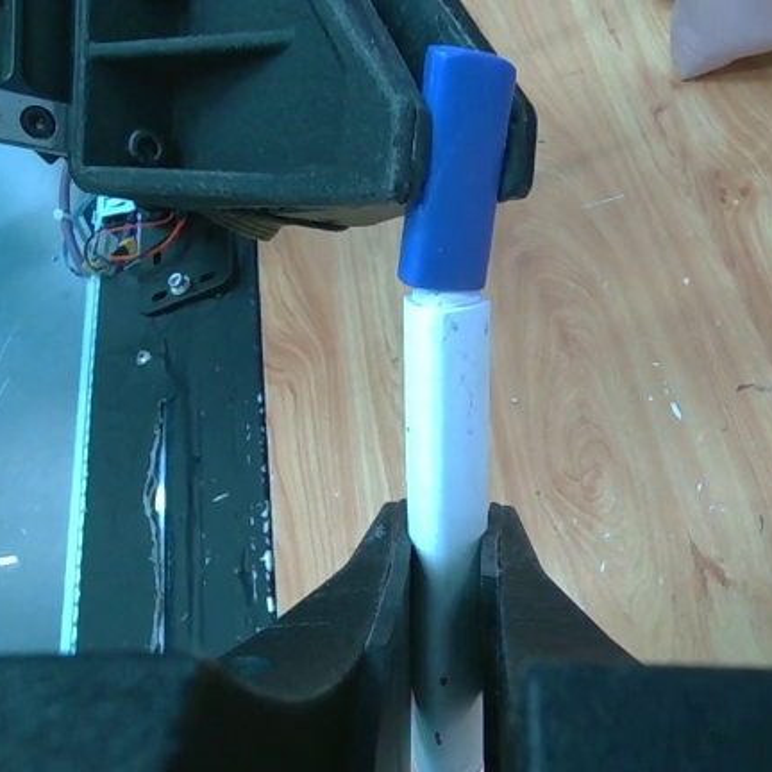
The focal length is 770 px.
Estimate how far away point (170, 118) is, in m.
0.141
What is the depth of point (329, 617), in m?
0.089
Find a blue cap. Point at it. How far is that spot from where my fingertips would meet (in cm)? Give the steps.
Where the fingertips would meet: pixel (456, 525), depth: about 14.9 cm
Blue cap: pixel (470, 79), depth: about 9.6 cm
Ahead = object depth - fingertip depth = 9.6 - 14.9 = -5.3 cm
Right of the fingertips: about 0.4 cm
Down from the fingertips: about -6.3 cm
Total distance = sqrt(ahead^2 + right^2 + down^2) = sqrt((-5.3)^2 + 0.4^2 + (-6.3)^2) = 8.2 cm
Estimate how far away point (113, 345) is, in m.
0.487
